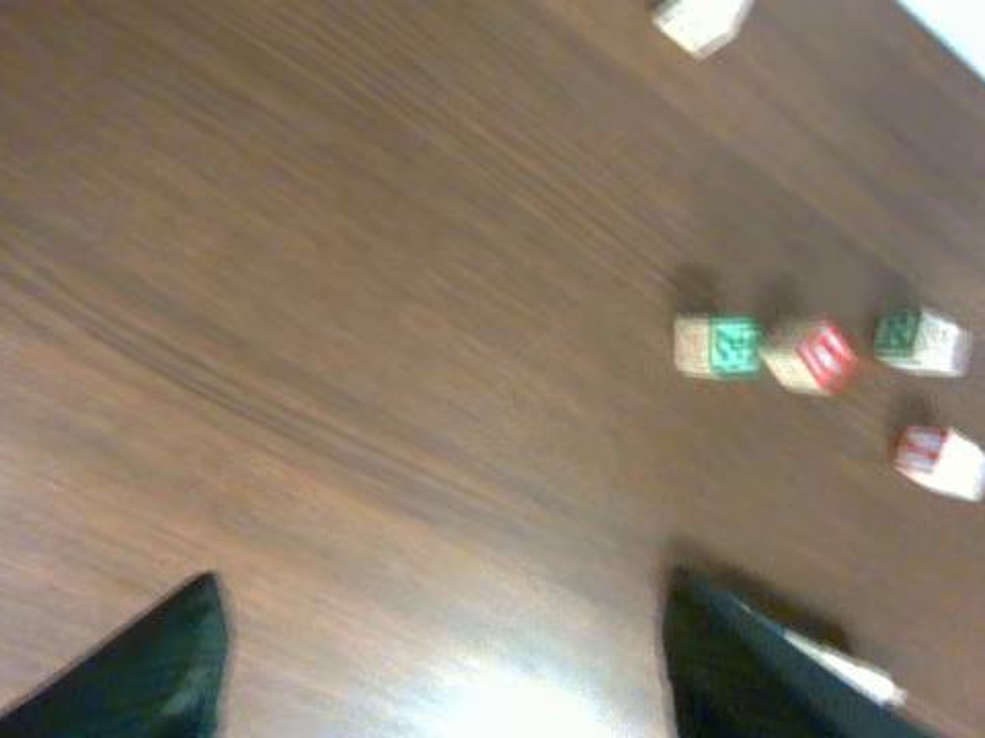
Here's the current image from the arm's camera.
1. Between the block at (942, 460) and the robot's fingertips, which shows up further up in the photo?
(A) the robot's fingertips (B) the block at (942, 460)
B
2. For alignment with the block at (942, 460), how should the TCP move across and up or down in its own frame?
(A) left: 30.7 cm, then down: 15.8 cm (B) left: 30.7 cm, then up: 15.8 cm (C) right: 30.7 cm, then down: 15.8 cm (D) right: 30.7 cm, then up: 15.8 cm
C
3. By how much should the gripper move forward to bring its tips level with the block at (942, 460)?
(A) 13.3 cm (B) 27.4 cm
B
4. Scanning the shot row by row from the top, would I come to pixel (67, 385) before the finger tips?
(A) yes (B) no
A
